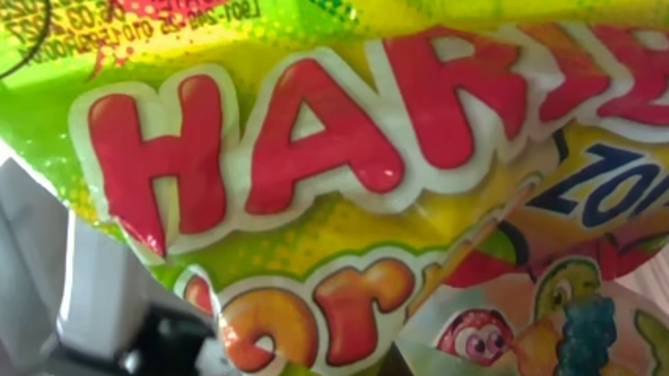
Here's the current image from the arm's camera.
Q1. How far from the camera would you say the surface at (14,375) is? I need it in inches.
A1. Depth: 99.6 in.

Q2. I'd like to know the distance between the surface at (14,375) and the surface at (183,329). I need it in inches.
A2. I'd say 102.6 in.

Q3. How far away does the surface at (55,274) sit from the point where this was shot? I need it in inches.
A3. Looks like 110.3 in.

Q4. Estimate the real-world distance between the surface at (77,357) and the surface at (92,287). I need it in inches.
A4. I'd say 2.6 in.

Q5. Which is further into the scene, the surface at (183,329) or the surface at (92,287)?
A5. I think the surface at (183,329).

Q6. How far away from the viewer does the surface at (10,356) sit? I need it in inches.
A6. Approximately 98.6 in.

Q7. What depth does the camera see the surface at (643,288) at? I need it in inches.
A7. It's roughly 16.9 in from the lens.

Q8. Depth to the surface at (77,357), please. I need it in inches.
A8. Somewhere near 16.6 in.

